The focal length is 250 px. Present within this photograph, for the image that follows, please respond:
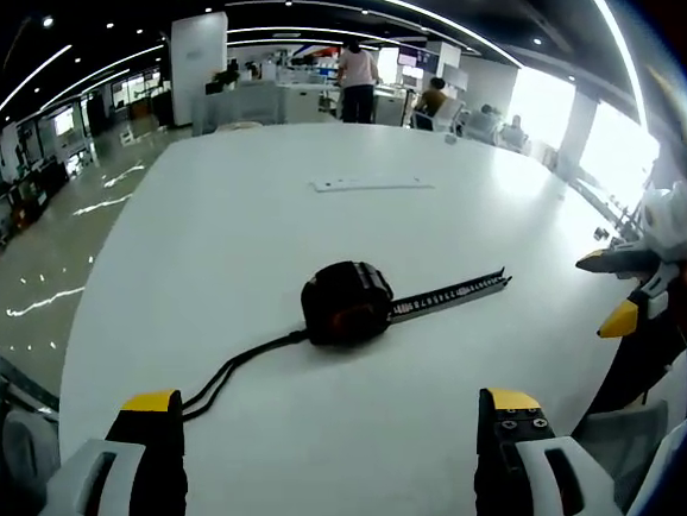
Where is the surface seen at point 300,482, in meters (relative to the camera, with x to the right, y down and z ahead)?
(-0.037, 0.192, 0.150)

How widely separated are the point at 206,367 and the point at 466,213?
1.826 ft

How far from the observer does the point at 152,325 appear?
23.8cm

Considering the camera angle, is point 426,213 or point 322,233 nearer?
point 322,233

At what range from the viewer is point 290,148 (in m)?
0.681

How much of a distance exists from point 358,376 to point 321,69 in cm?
526.3

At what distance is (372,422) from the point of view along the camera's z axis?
0.199 meters

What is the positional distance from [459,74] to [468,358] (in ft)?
16.968

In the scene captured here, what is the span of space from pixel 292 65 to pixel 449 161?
5.299m

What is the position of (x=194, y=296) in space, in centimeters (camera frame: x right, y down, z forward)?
(-19.1, 4.7, 27.8)

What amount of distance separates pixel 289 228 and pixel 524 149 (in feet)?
16.485

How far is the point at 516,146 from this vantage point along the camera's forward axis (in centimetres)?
340.4

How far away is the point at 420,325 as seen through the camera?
0.287 metres

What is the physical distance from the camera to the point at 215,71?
3345mm

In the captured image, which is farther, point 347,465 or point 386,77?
point 386,77

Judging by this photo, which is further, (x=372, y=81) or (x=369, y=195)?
(x=372, y=81)

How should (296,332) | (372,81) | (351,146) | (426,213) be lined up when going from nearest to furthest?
(296,332), (426,213), (351,146), (372,81)

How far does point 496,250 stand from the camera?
42.4 centimetres

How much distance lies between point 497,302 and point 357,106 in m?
3.298

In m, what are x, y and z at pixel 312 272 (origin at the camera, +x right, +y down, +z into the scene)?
(-0.042, 0.020, 0.331)

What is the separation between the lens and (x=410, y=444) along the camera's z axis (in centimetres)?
18.3

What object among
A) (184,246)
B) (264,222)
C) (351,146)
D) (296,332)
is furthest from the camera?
(351,146)

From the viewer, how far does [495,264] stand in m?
0.392
